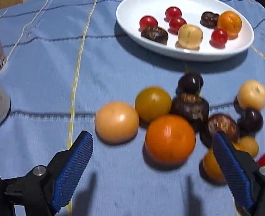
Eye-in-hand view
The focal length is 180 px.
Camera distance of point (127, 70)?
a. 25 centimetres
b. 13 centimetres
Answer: a
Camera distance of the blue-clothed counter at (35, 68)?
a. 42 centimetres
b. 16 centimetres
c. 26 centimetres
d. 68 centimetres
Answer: c
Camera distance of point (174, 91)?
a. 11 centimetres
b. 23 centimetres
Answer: b
